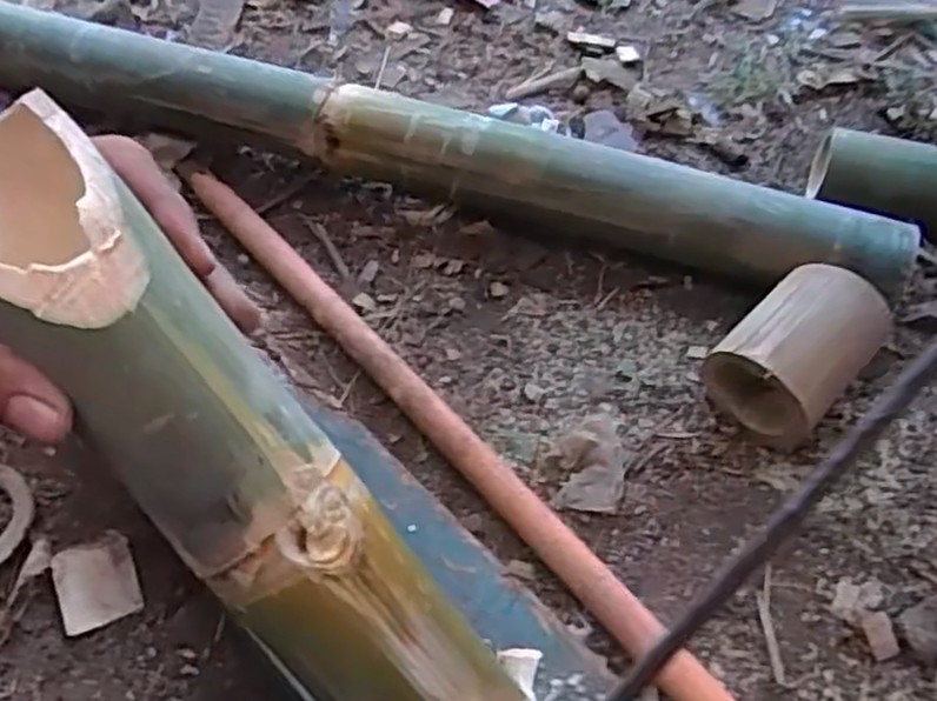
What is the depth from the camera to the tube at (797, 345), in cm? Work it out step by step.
Opposite edges: (857, 274), (736, 420)
Physical size across the line of sight ≈ 11.2 cm
Apparent size = √((857 − 736)² + (420 − 274)²) = 190 px
Focal length ≈ 830 px
Depth = focal length × physical size / apparent size = 830 × 11.2 / 190 = 48.9 cm
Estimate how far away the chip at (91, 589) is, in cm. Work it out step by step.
Opposite edges: (83, 544), (107, 624)
Physical size across the line of sight ≈ 4.5 cm
Apparent size = √((107 − 83)² + (624 − 544)²) = 84 px
Depth = focal length × physical size / apparent size = 830 × 4.5 / 84 = 44.5 cm
